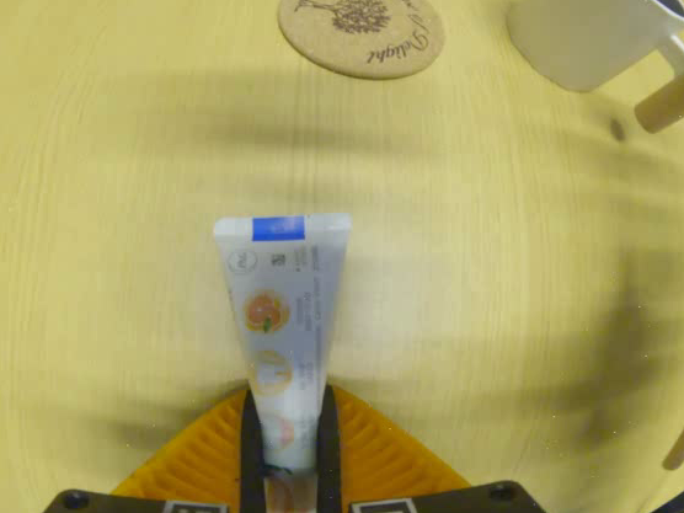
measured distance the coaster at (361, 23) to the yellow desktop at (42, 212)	0.197 m.
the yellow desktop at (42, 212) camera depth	0.144 m.
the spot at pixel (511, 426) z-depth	0.169 m.
